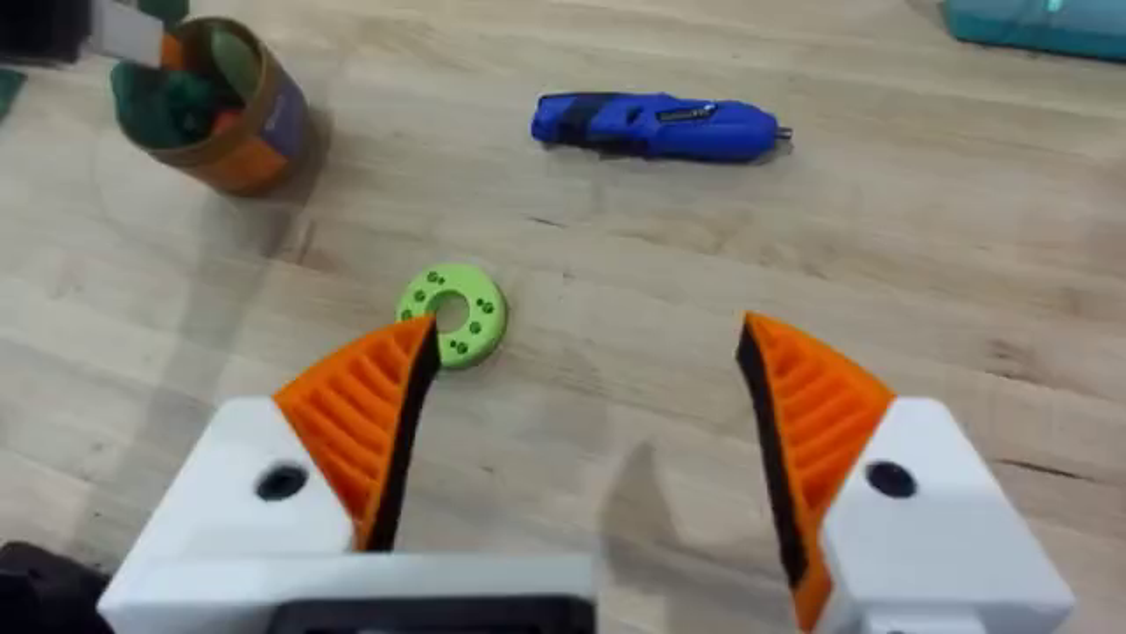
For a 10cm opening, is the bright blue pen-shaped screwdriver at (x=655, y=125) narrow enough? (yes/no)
yes
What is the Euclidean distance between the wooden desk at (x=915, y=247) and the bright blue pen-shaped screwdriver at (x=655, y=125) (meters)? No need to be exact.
That's roughly 0.23m.
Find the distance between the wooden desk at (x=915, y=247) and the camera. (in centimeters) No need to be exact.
About 50cm from the camera.
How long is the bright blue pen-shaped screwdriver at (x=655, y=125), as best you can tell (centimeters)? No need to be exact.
Around 22cm, longest side.
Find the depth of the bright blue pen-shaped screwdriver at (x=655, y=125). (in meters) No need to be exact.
It's 0.53m away.
